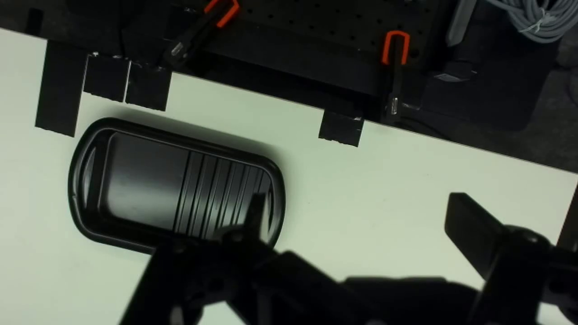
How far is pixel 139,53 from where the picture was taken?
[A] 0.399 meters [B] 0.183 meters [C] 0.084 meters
[A] 0.399 meters

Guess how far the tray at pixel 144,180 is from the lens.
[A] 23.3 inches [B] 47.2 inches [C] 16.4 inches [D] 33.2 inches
[C] 16.4 inches

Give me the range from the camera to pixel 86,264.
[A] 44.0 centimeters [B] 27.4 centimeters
[A] 44.0 centimeters

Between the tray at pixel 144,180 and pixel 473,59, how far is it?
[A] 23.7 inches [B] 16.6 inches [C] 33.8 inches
[B] 16.6 inches

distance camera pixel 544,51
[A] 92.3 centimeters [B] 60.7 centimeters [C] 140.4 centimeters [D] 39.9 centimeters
[D] 39.9 centimeters

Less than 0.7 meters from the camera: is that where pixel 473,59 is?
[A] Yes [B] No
[A] Yes

